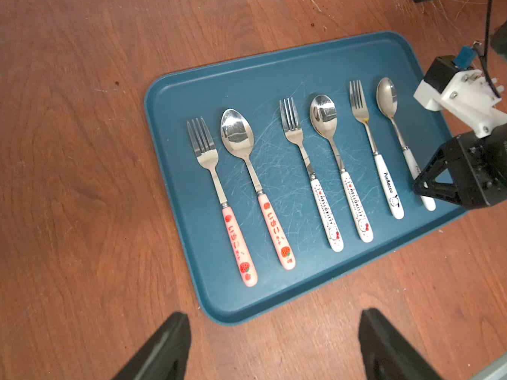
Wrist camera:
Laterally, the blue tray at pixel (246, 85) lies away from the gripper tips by 0.040 meters left.
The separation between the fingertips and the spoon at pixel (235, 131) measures 0.220 meters.
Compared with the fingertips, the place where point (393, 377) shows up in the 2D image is lower.
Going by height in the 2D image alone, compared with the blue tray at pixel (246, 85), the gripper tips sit lower.
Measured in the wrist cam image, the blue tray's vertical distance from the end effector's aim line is 0.035 meters up.
